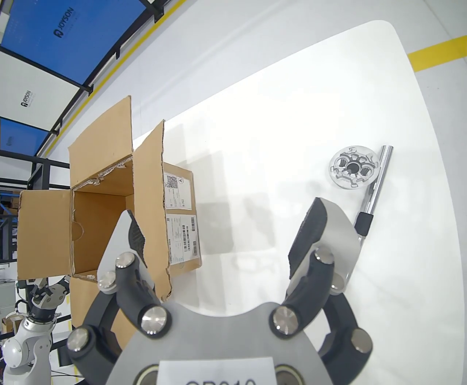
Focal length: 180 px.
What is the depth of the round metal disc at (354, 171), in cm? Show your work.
Real size ~ 5.8 cm
Edge pixels: (354, 146), (354, 189)
Size in pixels = 189 - 146 = 43 px
Depth = focal length * real size / size in pixels = 180 * 5.8 / 43 = 24.3 cm
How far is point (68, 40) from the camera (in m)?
1.630
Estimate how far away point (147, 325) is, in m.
0.054
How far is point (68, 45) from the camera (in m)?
1.676
